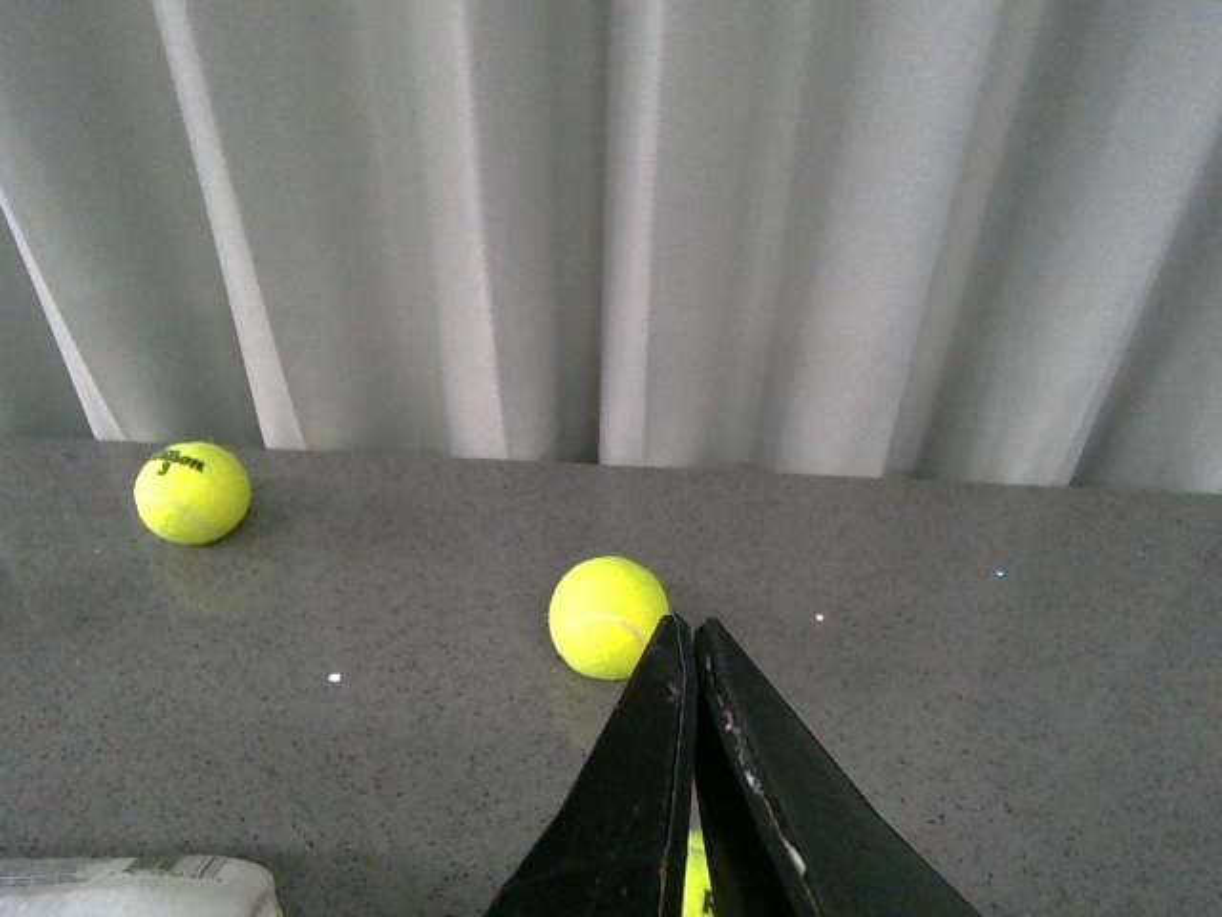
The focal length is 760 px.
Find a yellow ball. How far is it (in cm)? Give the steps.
Pixel: (193, 488)
Endpoints: (191, 444), (191, 543)
Span in the image = 543 - 444 = 99 px
True span ≈ 6.6 cm
Distance = focal length · true span / span in the image = 760 · 6.6 / 99 = 50.7 cm
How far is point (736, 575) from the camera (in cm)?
51.8
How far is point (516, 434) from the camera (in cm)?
62.4
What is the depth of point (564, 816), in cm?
6.6
